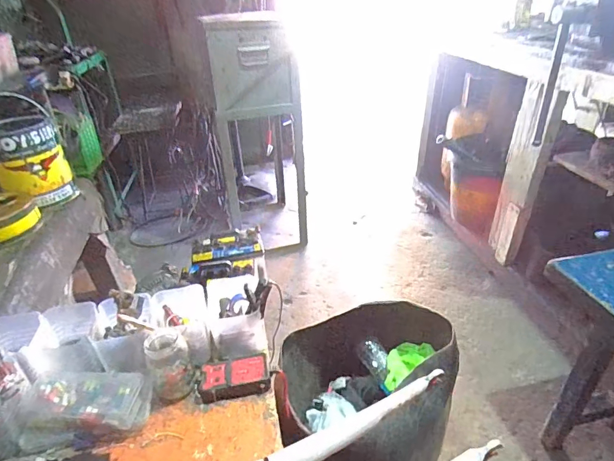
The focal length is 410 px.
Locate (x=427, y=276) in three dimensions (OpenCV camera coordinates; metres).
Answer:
(0.478, 0.182, 1.610)

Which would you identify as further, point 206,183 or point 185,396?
point 206,183

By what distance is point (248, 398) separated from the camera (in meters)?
0.630

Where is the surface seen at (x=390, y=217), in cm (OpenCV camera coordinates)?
(41.6, -6.6, 202.7)

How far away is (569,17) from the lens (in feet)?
3.220

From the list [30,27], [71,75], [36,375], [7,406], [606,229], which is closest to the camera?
[7,406]

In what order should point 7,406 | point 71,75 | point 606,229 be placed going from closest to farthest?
point 7,406 → point 606,229 → point 71,75

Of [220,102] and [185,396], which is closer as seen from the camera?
[185,396]

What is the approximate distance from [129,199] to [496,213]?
170.3 cm

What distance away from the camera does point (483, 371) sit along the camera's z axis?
3.945ft

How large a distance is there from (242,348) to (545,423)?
2.712 ft

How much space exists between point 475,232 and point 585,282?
2.822 feet

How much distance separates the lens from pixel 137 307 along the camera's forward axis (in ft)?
2.274

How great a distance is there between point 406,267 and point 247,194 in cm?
98.9

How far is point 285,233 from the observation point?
1.911 meters

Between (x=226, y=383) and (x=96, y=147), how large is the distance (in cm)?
141.1

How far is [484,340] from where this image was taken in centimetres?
132.0

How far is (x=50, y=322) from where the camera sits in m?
0.693

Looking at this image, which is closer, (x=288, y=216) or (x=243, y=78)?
(x=243, y=78)

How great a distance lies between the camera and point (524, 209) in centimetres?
140.2

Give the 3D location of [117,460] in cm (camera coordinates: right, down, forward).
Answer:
(-25.8, 31.4, 56.2)

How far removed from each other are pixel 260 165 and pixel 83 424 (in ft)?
7.177

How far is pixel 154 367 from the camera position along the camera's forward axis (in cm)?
62.7
